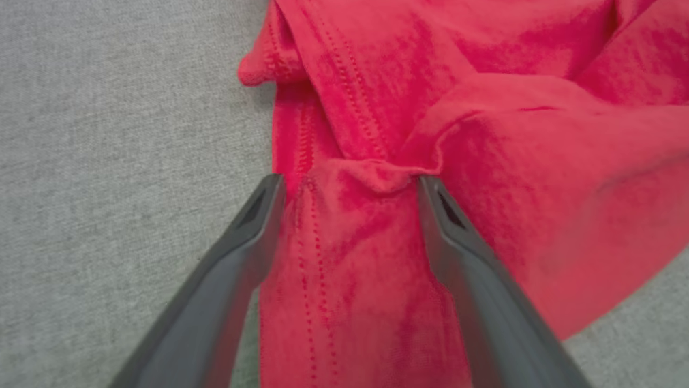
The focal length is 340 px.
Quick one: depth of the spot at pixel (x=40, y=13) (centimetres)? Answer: 13.7
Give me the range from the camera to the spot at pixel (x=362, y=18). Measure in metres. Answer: 0.113
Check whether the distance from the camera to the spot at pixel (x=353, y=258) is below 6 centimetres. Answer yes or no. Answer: No
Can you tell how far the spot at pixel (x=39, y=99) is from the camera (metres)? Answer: 0.119
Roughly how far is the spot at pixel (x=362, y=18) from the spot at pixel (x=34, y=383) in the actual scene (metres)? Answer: 0.147
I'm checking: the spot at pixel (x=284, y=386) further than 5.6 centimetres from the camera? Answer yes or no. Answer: Yes
